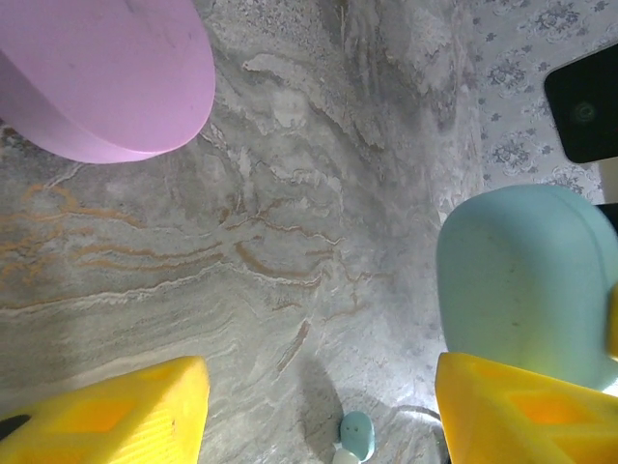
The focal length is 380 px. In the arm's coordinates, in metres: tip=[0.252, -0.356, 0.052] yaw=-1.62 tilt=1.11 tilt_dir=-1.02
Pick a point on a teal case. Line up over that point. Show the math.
Teal case: pixel (521, 280)
Going straight down, the gripper lands at: (212, 356)
Offset right in the image ≈ 0.014 m
Offset up in the image ≈ 0.024 m
Image right, in the arm's axes = (cos(yaw), sin(yaw)) = (cos(-1.62), sin(-1.62)) = (-0.049, -0.999)
Image up, in the arm's axes = (-sin(yaw), cos(yaw)) = (0.999, -0.049)
Move = offset right * image right + offset up * image up = 0.014 * (-0.049, -0.999) + 0.024 * (0.999, -0.049) = (0.023, -0.015) m
New position = tip + move = (0.252, -0.356) + (0.023, -0.015) = (0.275, -0.371) m
Length of the move = sqrt(0.023^2 + (-0.015)^2) = 0.027 m
Already lined up (within 0.02 m)? 0.027 >= 0.02, so no
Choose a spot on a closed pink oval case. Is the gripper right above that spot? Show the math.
Closed pink oval case: pixel (106, 77)
Going straight down, the gripper lands at: (212, 356)
Offset right in the image ≈ -0.050 m
Offset up in the image ≈ 0.058 m
Image right, in the arm's axes = (cos(yaw), sin(yaw)) = (cos(-1.62), sin(-1.62)) = (-0.049, -0.999)
Image up, in the arm's axes = (-sin(yaw), cos(yaw)) = (0.999, -0.049)
Move = offset right * image right + offset up * image up = -0.050 * (-0.049, -0.999) + 0.058 * (0.999, -0.049) = (0.060, 0.047) m
New position = tip + move = (0.252, -0.356) + (0.060, 0.047) = (0.312, -0.309) m
Length of the move = sqrt(0.060^2 + 0.047^2) = 0.076 m
Lined up (within 0.02 m)? 0.076 >= 0.02, so no
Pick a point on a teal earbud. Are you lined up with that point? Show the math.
Teal earbud: pixel (357, 435)
Going straight down, the gripper lands at: (212, 356)
Offset right in the image ≈ 0.077 m
Offset up in the image ≈ -0.048 m
Image right, in the arm's axes = (cos(yaw), sin(yaw)) = (cos(-1.62), sin(-1.62)) = (-0.049, -0.999)
Image up, in the arm's axes = (-sin(yaw), cos(yaw)) = (0.999, -0.049)
Move = offset right * image right + offset up * image up = 0.077 * (-0.049, -0.999) + (-0.048) * (0.999, -0.049) = (-0.052, -0.075) m
New position = tip + move = (0.252, -0.356) + (-0.052, -0.075) = (0.200, -0.431) m
Length of the move = sqrt((-0.052)^2 + (-0.075)^2) = 0.091 m
Lined up (within 0.02 m)? 0.091 >= 0.02, so no
